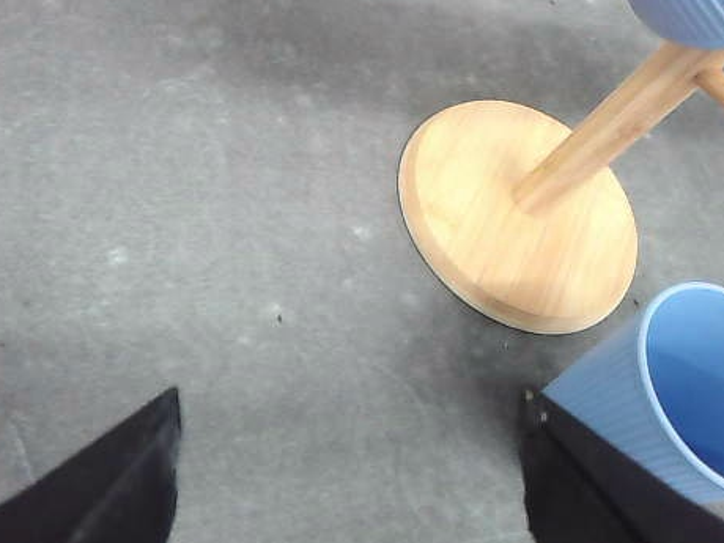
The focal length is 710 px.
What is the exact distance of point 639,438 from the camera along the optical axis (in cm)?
27.0

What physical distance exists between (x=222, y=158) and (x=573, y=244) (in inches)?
8.06

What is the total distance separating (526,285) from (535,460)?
0.285 m

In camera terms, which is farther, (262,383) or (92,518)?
(262,383)

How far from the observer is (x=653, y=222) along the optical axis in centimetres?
46.6

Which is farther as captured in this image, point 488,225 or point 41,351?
point 488,225

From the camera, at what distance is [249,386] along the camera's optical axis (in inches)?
12.75

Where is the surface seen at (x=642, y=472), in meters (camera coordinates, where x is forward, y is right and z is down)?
(0.099, 0.038, 0.027)

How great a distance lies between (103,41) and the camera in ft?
1.238

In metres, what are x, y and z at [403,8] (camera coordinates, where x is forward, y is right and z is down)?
(0.473, 0.028, -0.176)

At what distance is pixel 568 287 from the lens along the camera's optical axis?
0.401 m

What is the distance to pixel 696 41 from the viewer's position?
0.817 feet

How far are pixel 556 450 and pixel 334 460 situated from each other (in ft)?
0.752

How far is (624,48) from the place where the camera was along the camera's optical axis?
539mm

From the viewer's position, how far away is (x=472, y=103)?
17.27 inches

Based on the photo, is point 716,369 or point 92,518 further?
point 716,369

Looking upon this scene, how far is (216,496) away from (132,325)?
3.25 inches

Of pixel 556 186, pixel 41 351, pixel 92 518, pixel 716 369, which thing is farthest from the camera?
pixel 556 186

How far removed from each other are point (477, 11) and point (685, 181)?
18.6 cm

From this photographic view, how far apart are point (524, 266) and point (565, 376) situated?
0.084 m

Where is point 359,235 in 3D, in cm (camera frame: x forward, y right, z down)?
(38.1, -0.1, -1.9)

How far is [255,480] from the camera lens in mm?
307

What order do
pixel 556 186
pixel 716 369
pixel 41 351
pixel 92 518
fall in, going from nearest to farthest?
pixel 92 518 → pixel 41 351 → pixel 716 369 → pixel 556 186
